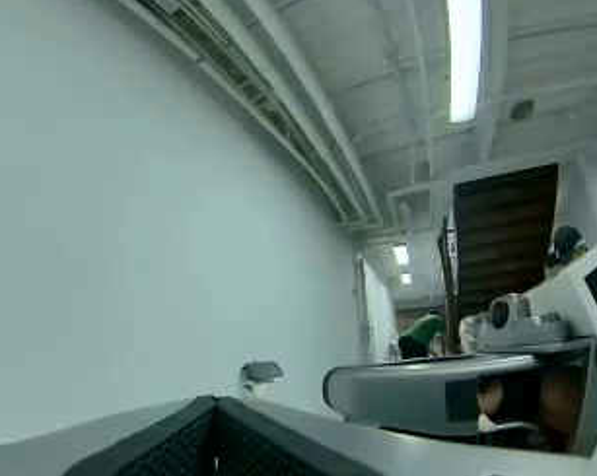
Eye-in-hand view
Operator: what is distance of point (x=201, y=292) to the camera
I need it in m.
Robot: 1.144 meters
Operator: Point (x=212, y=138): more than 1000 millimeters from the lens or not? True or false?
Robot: True
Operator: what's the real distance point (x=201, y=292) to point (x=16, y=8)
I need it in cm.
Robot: 124.8 centimeters
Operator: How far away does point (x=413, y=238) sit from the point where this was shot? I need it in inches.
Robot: 187.2 inches
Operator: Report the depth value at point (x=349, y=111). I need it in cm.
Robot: 240.1 centimeters
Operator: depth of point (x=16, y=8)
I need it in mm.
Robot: 518 millimeters
